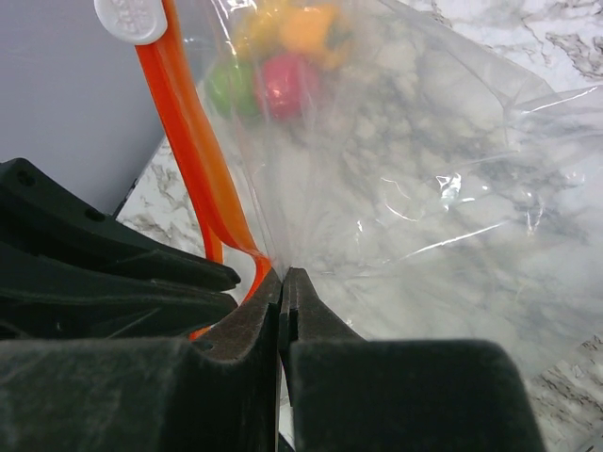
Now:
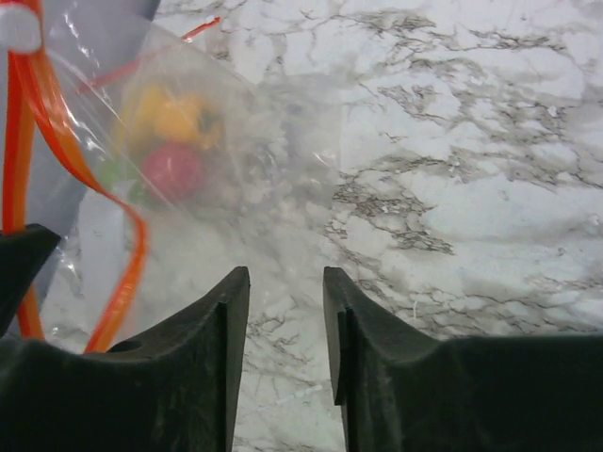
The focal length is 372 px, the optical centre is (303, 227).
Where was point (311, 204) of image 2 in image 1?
[427, 152]
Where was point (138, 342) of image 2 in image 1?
on the gripper
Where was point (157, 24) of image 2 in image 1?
out of view
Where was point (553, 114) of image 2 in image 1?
out of view
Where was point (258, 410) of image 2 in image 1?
hidden
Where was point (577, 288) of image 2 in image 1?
out of view
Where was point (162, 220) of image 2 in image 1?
[261, 137]
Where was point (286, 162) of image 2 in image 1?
[412, 101]
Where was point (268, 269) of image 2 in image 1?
[362, 211]
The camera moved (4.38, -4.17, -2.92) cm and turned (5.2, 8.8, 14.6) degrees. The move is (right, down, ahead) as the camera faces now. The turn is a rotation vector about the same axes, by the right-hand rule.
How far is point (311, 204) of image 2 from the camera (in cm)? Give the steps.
In image 1: (427, 152)
Lens distortion: small
Without the rotation = (427, 152) rotated by (-5.2, -8.8, -14.6) degrees = (348, 168)
Parallax in x = 348 − 311 = 37 px
Pixels from centre = 348 − 303 = 45 px
Depth = (focal length × move right − pixels from centre × move ahead) / parallax = (372 × 4.38 − 45 × (-2.92)) / 37 = (1629.36 − (-131.4)) / 37 = 1760.76 / 37 = 47.6 cm
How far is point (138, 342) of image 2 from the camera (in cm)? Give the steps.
In image 1: it moves with the camera, so can't triangulate
Depth by eye ≈ 7.9 cm
